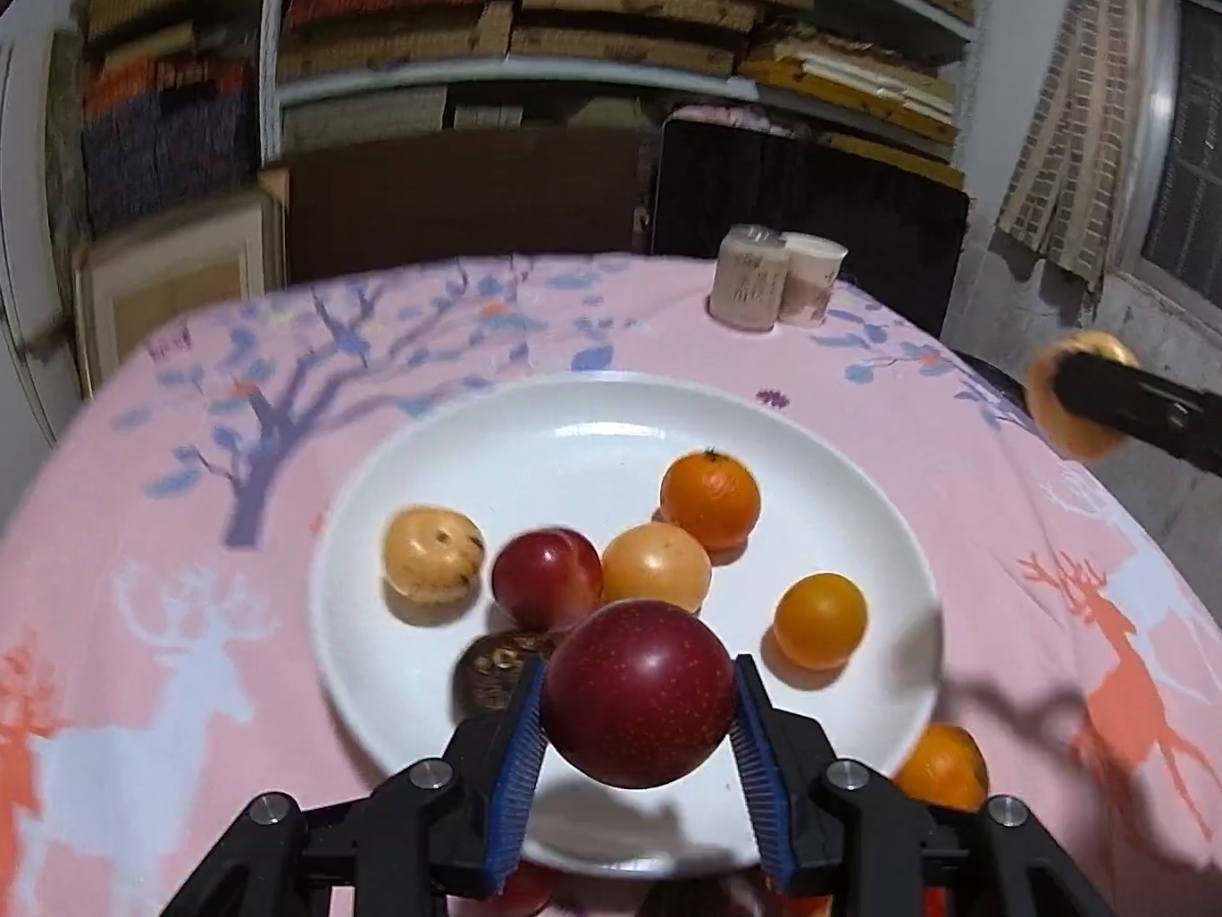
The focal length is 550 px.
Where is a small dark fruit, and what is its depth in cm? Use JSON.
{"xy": [495, 673], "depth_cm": 16.7}
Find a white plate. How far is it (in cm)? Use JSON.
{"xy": [486, 448], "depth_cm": 27.1}
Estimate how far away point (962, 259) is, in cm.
139.2
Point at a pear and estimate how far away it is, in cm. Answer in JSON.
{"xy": [1049, 393], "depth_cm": 11.6}
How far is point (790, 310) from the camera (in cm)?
49.8
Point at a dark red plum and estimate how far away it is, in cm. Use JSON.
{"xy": [640, 694], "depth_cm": 10.0}
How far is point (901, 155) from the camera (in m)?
1.14
